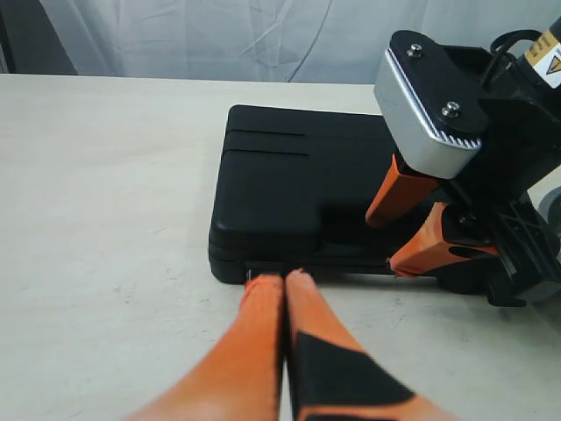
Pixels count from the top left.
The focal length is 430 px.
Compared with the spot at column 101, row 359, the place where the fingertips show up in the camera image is higher.
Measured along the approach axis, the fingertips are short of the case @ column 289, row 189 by 242 millimeters.
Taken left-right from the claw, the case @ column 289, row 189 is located 7 millimeters right.
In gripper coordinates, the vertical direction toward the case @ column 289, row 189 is down.
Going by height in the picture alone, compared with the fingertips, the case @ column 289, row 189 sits higher.
